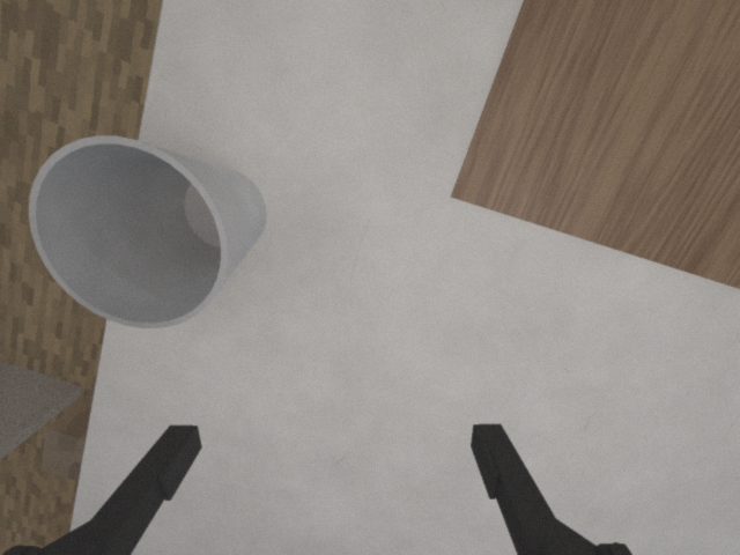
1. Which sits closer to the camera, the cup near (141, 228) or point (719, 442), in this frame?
the cup near (141, 228)
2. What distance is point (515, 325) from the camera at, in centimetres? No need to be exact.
27 centimetres
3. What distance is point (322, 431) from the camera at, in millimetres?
312 millimetres
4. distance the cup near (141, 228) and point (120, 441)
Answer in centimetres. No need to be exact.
24 centimetres
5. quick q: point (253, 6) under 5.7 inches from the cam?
no
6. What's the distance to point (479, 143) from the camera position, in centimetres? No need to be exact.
23 centimetres
